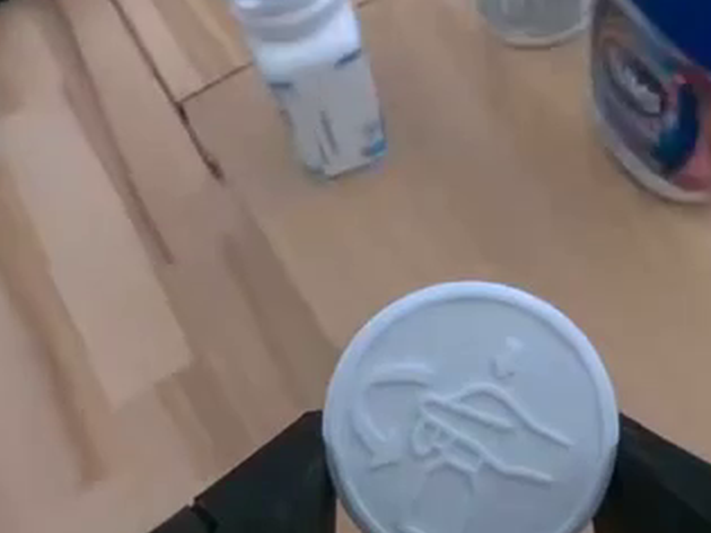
**Question:** Tell me the distance from the viewpoint to the spot at pixel (202, 229). A rough figure will do. Tell me briefly.
**Answer:** Maybe 14 in.

**Question:** How far away does the spot at pixel (310, 470) sit from the point where this was shot? A rough figure will do. Tell me briefly.
**Answer:** 3 in, roughly.

**Question:** What's the straight distance from the spot at pixel (310, 470) over to the spot at pixel (41, 294)? A rough figure will do. Answer in a sentence.
**Answer:** I get 12 in.

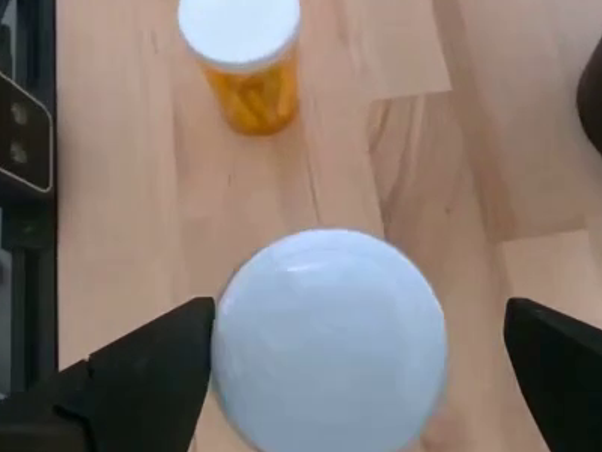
**Question:** Tell me the distance from the viewpoint to the spot at pixel (321, 73). A rough figure will do. Tell me briefly.
**Answer:** Maybe 10 in.

**Question:** How far away does the spot at pixel (420, 330) sit from the point where this was shot? A rough figure will do. Tell me briefly.
**Answer:** 4 in, roughly.

**Question:** What's the straight distance from the spot at pixel (321, 73) over to the spot at pixel (416, 74)? A rough figure will do. Answer in a sentence.
**Answer:** I get 2 in.

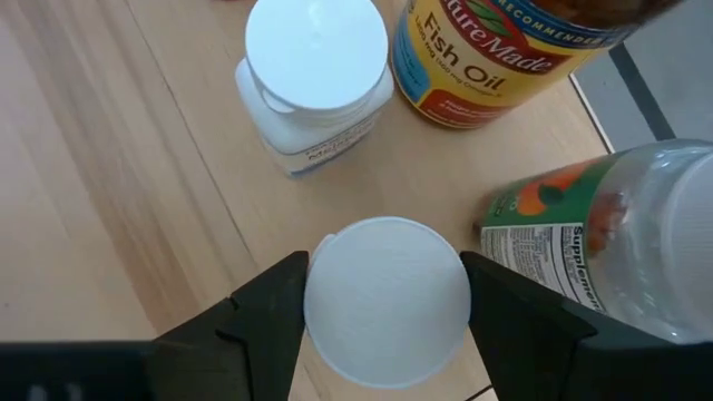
**Question:** Tell me the distance from the viewpoint to the spot at pixel (617, 311). A rough figure will do. Tell me briefly.
**Answer:** Maybe 4 in.

**Question:** How far away does the spot at pixel (392, 329) sit from the point where this was shot? A rough figure will do. Tell me briefly.
**Answer:** 4 in, roughly.

**Question:** What's the straight distance from the spot at pixel (49, 192) over to the spot at pixel (392, 329)? A rough figure will do. Answer in a sentence.
**Answer:** I get 9 in.

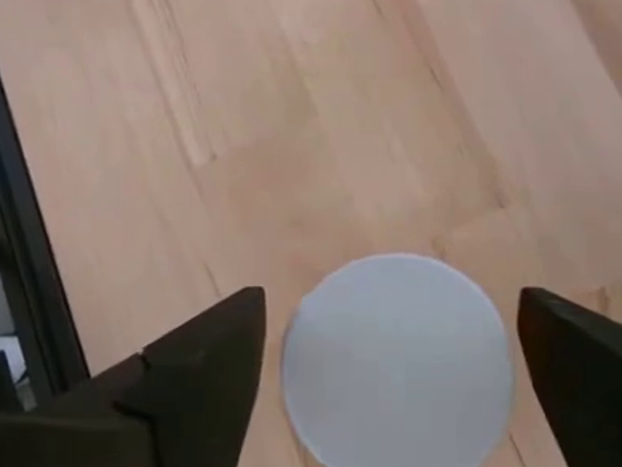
**Question:** Tell me the distance from the viewpoint to the spot at pixel (589, 96). A rough figure will do. Tell me briefly.
**Answer:** Maybe 6 in.

**Question:** How far away does the spot at pixel (414, 373) sit from the point where this was shot? A rough figure will do. Tell me briefly.
**Answer:** 4 in, roughly.

**Question:** What's the straight distance from the spot at pixel (414, 373) over to the spot at pixel (45, 149)? A rough figure will do. Answer in a sentence.
**Answer:** I get 6 in.

